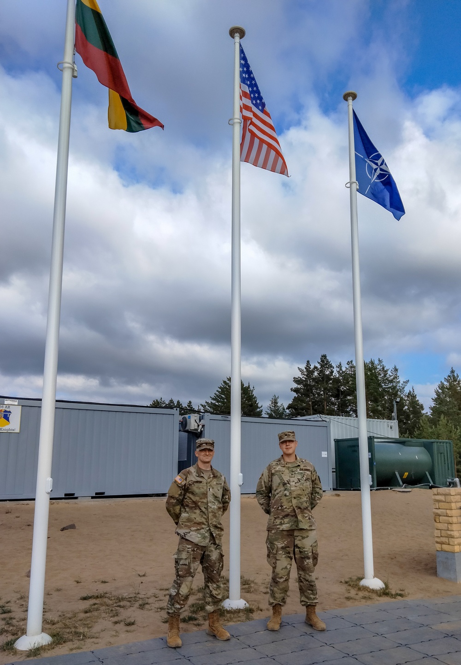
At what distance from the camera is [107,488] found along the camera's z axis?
55.9 feet

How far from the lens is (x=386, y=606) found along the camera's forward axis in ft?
20.4

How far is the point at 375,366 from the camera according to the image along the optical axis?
64.4m

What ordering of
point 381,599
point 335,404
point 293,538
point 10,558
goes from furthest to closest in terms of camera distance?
1. point 335,404
2. point 10,558
3. point 381,599
4. point 293,538

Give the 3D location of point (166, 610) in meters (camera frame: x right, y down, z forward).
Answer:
(-0.70, 3.03, 5.70)

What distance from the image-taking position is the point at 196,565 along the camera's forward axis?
4.96 metres

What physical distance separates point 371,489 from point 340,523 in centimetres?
789

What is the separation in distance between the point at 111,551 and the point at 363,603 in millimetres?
5546

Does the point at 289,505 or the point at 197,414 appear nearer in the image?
the point at 289,505

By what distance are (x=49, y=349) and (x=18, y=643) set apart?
2.70 m

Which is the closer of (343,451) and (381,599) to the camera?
(381,599)

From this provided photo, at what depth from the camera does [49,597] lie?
6598 mm

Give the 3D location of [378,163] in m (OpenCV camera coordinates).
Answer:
(2.50, -2.84, 8.81)

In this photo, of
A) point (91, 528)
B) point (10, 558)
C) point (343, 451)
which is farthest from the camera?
point (343, 451)

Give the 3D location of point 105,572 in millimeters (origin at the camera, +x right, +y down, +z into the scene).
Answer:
(-1977, 3805, 8281)

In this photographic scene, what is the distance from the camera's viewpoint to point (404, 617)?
572 centimetres

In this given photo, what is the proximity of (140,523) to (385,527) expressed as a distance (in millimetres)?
6372

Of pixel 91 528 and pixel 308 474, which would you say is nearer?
pixel 308 474

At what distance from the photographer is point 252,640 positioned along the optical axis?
489 cm

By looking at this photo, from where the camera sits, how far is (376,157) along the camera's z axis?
8820 mm

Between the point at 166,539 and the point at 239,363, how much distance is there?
6759 mm

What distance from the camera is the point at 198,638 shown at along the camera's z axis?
16.2ft

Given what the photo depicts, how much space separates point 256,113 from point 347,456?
1918 cm
